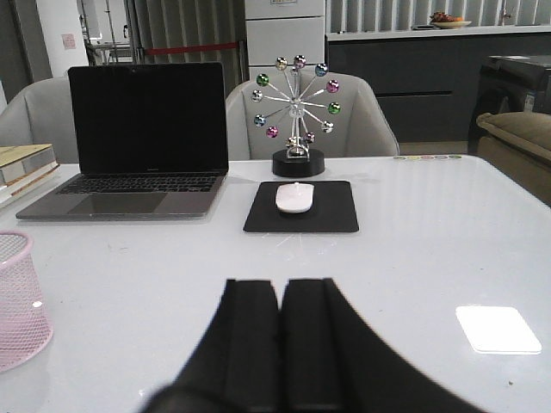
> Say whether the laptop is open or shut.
The laptop is open.
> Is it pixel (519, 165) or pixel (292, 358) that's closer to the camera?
pixel (292, 358)
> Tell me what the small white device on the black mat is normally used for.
It is a computer mouse, used to move the pointer and click on a screen.
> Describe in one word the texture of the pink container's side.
Mesh
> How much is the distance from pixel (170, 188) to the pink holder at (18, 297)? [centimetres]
39.0 cm
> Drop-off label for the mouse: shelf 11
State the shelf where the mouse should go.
Shelf 11
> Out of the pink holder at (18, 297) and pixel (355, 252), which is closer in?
the pink holder at (18, 297)
